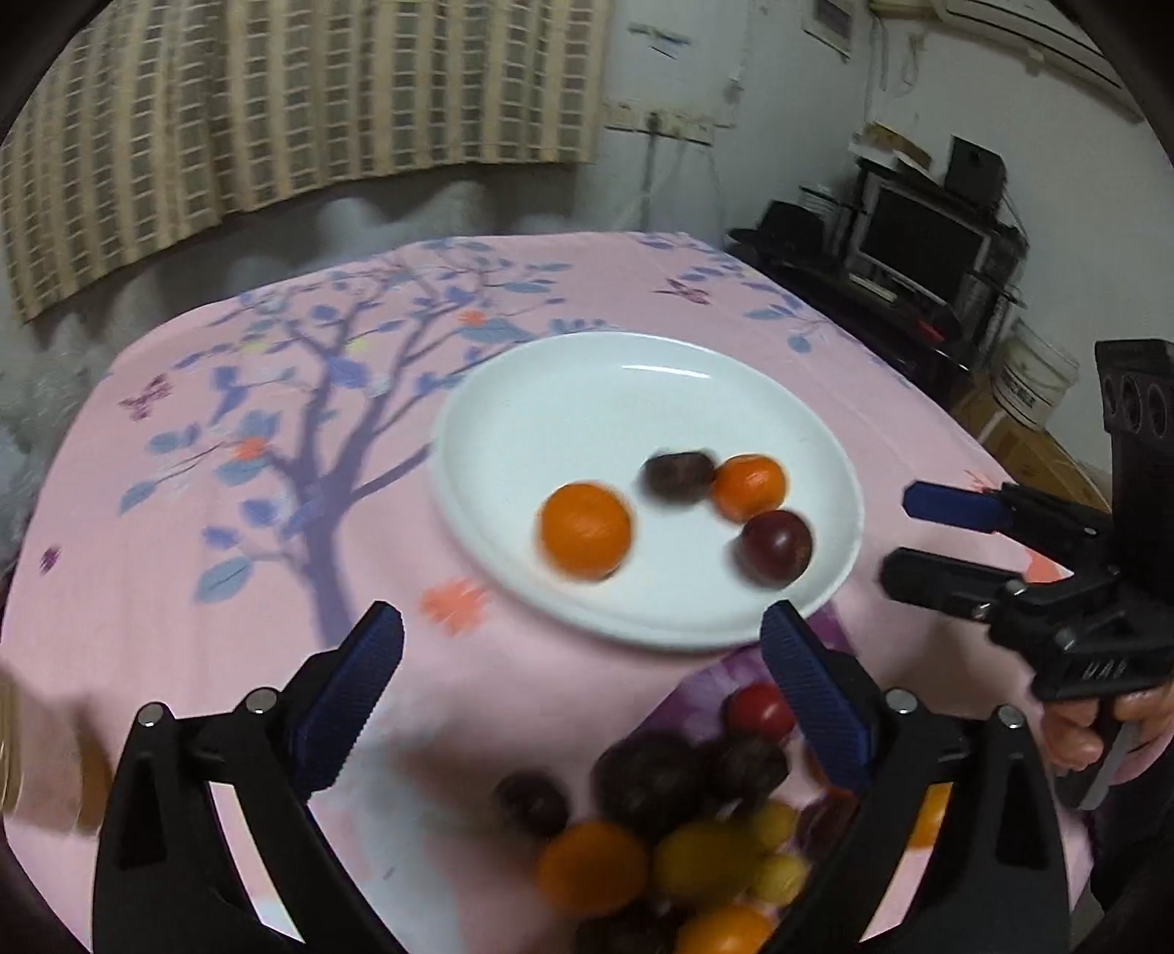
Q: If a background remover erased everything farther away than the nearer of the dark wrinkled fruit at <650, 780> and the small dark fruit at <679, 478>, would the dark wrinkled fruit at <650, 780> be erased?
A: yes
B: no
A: B: no
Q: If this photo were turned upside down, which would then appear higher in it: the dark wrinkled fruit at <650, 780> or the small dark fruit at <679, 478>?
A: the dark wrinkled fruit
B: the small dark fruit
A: A: the dark wrinkled fruit
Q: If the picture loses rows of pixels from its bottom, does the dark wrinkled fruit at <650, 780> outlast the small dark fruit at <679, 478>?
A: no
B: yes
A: A: no
